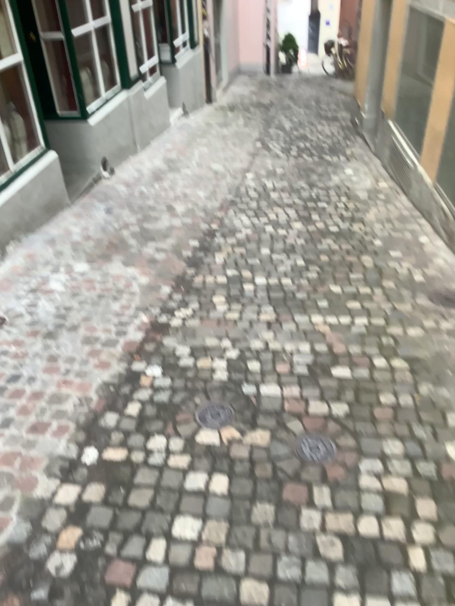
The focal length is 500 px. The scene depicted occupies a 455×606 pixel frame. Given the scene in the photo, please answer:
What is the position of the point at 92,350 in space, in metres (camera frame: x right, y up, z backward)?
(-0.74, -0.30, -2.79)

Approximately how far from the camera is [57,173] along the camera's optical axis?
15.1 feet

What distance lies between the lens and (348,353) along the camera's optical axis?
275 centimetres

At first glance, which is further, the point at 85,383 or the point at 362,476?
the point at 85,383

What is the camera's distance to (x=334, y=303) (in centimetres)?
324

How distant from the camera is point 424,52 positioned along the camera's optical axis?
4.55 meters

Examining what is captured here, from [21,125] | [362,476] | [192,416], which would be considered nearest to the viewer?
[362,476]

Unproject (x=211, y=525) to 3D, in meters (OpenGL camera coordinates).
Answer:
(-0.06, -0.81, -1.78)

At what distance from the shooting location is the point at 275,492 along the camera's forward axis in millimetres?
1958

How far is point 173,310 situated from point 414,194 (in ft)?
9.26

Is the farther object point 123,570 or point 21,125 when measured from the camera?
point 21,125

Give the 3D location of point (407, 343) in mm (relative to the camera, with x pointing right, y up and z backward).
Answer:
(1023, -265, -2846)

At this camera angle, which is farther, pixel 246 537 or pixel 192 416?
pixel 192 416

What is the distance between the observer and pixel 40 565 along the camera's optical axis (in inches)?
68.0

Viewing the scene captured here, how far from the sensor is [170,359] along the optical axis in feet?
8.95

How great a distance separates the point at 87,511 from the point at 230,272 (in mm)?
2082

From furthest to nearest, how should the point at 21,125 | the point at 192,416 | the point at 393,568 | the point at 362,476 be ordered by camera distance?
the point at 21,125
the point at 192,416
the point at 362,476
the point at 393,568

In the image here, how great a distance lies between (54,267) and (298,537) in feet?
8.59

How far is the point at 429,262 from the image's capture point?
12.4 feet

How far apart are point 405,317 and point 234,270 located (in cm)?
124

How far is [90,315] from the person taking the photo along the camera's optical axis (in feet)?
10.2

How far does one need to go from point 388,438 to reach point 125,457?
1.14 m

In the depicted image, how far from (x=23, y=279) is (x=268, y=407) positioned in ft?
6.65
